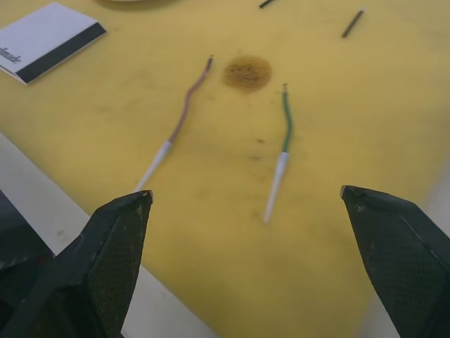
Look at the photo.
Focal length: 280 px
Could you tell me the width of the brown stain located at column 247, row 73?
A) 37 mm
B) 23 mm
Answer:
A
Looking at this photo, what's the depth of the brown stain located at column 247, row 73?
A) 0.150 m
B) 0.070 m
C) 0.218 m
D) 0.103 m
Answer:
C
